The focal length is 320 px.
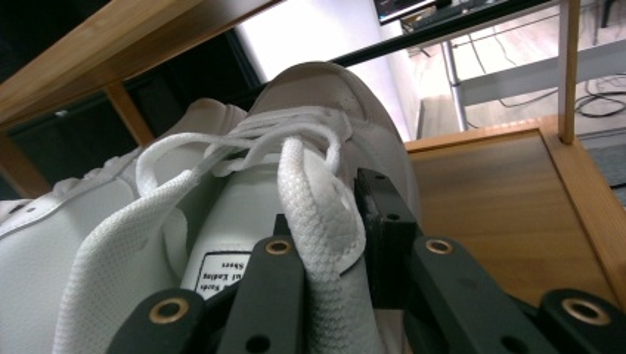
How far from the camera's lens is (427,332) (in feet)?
0.235

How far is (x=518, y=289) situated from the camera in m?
0.165

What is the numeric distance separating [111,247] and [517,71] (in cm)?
184.8

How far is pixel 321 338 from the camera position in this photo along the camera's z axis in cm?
6.8

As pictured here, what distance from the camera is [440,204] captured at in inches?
9.61

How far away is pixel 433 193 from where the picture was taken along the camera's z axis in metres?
0.258

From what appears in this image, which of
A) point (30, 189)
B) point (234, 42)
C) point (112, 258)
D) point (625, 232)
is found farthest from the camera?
point (234, 42)

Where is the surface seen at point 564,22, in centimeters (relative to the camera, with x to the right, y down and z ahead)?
(17.7, -10.8, 22.4)

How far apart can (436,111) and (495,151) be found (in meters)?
2.227

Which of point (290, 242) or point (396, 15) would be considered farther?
point (396, 15)

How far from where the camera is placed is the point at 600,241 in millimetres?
169

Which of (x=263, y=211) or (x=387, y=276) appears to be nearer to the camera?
(x=387, y=276)

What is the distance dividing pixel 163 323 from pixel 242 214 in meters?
0.067

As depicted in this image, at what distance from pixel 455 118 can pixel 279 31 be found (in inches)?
51.01

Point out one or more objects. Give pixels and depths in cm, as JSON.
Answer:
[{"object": "corner post", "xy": [569, 67], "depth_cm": 23.1}]

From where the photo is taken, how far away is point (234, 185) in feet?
0.459

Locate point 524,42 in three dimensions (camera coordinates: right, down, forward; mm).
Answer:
(1250, -792, 1873)

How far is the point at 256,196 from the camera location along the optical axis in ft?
0.422
